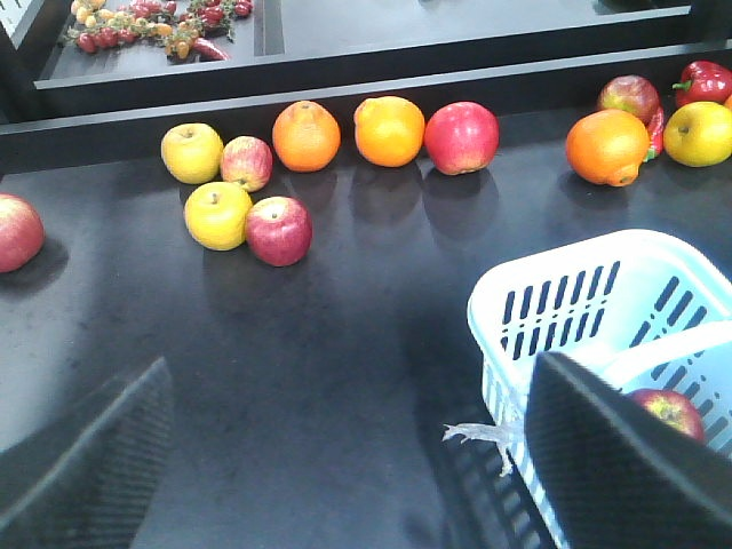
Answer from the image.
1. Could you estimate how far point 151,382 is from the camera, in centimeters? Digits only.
10.9
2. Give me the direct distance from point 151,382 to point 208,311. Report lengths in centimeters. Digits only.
53.5
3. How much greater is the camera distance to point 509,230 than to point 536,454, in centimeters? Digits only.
56.5
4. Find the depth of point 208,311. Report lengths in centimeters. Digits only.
62.9
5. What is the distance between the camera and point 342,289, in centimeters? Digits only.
63.8
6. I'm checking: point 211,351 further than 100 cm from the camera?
No
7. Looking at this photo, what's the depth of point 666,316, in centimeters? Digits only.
48.8
